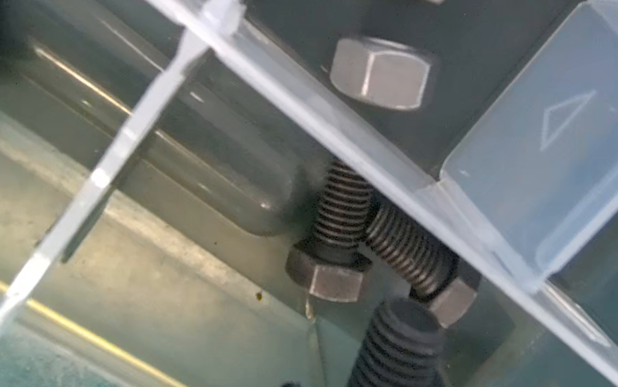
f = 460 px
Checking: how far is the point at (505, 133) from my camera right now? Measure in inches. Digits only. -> 4.6
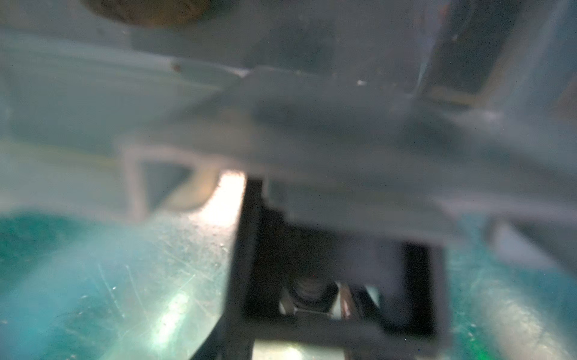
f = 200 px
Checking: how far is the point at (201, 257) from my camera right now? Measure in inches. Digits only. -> 3.6
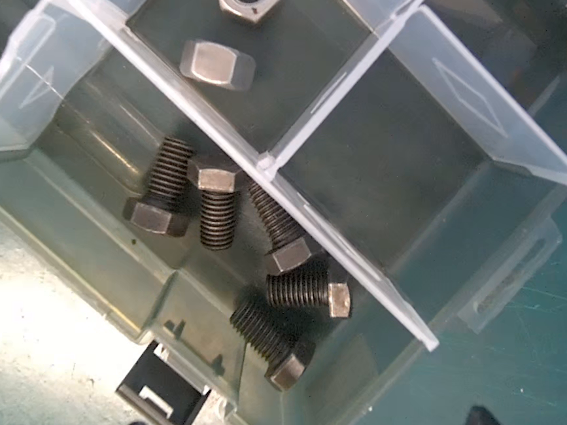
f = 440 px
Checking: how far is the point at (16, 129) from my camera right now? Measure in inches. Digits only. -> 5.8
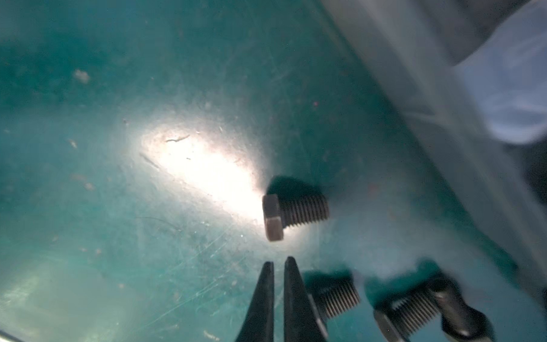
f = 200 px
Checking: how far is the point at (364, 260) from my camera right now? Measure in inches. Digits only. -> 4.9
